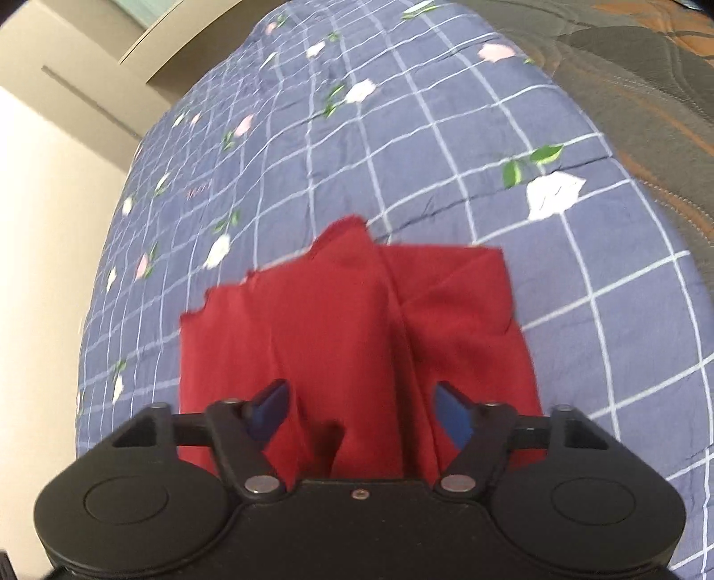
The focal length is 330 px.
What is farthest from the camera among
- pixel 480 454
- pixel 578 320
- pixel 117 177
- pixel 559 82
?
pixel 117 177

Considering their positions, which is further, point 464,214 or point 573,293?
point 464,214

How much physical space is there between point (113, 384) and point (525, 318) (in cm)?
56.2

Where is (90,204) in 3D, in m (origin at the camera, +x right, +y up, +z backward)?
(-1.393, 0.532, -1.230)

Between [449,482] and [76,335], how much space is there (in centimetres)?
160.3

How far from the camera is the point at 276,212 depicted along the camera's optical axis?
1.068ft

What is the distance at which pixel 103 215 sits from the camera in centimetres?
130.6

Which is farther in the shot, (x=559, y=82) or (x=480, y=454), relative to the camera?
(x=559, y=82)

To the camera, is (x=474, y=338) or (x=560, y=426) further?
(x=474, y=338)

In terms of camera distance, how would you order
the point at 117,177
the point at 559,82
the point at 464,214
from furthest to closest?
1. the point at 117,177
2. the point at 559,82
3. the point at 464,214

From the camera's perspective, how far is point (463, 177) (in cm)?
23.7

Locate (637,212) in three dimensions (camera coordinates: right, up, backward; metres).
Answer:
(0.184, 0.064, -0.158)

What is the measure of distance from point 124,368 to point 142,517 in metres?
0.492

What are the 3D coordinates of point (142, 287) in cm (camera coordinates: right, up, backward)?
(-34.8, 3.2, -44.8)

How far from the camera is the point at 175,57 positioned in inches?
47.21

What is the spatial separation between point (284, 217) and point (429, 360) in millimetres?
213

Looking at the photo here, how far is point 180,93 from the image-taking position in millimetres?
1273

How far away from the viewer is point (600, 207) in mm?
176

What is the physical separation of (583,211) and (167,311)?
0.465 m

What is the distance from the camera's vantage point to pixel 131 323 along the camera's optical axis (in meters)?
0.433

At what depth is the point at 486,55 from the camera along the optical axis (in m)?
0.263

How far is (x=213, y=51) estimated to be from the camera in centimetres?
125.6

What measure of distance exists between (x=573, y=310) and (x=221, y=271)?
33.8cm
